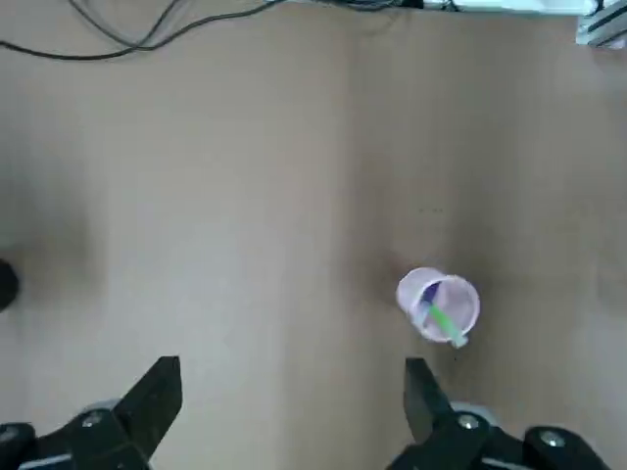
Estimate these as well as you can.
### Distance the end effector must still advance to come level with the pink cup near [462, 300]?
Approximately 0.373 m.

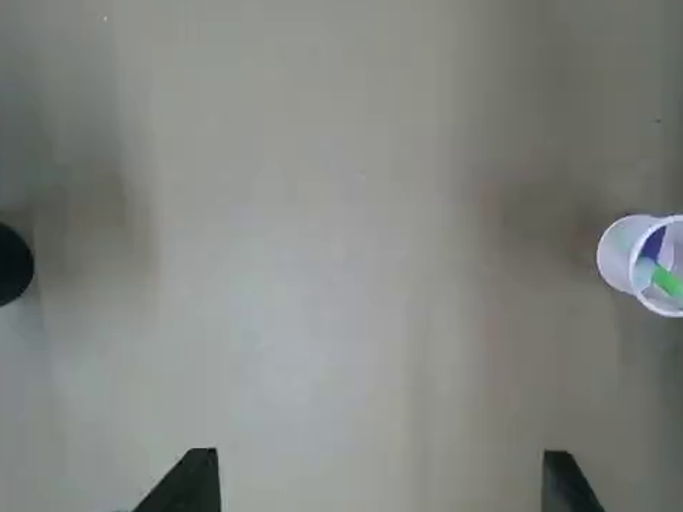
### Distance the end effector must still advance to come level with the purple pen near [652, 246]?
Approximately 0.381 m.

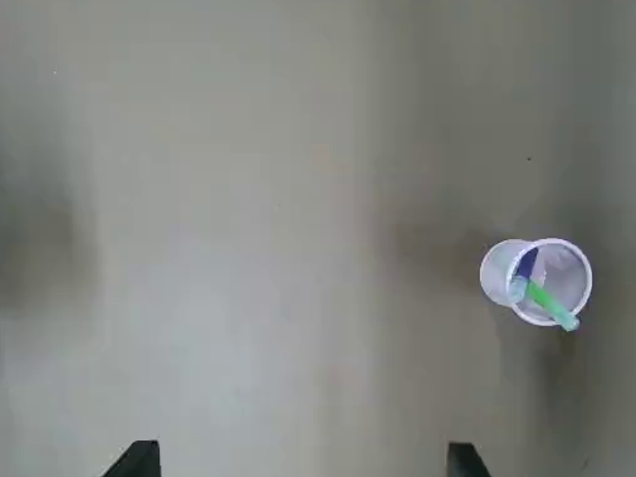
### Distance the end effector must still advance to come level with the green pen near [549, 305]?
Approximately 0.345 m.

